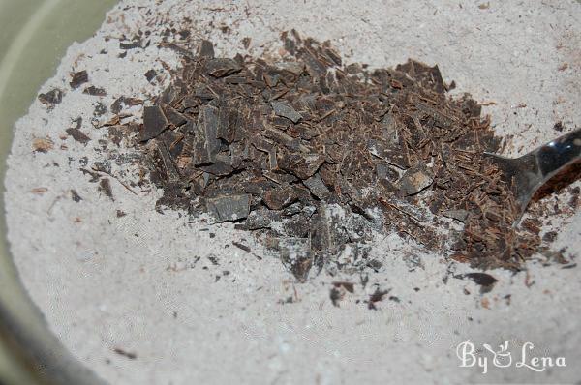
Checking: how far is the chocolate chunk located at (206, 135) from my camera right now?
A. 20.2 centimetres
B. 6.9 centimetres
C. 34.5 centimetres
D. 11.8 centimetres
A
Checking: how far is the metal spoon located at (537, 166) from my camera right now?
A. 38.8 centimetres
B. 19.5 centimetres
B
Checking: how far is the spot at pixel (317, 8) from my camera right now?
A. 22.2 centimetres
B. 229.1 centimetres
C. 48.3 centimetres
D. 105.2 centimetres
A
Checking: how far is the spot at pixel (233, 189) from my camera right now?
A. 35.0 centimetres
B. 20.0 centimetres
B
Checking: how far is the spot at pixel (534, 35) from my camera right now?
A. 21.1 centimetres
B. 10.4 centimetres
A
